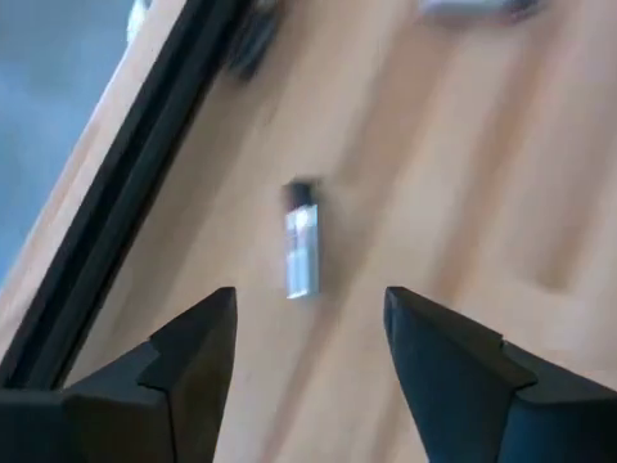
Tap the black frame rail at [142, 193] on its left side, camera view. Does the black frame rail at [142, 193] end up closer or farther, relative to the silvery battery at [302, 252]?
=> closer
Mirror the photo across its vertical centre line. From the black frame rail at [142, 193], which way is the silvery battery at [302, 252] now, left or right?
=> left
